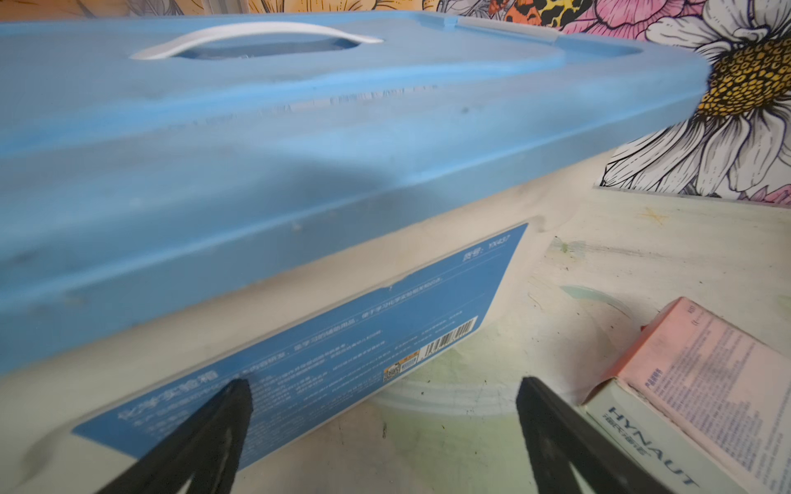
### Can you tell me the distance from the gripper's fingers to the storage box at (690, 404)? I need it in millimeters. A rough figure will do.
Approximately 174 mm.

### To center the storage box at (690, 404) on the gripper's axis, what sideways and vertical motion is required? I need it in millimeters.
Right: 163 mm, down: 53 mm.

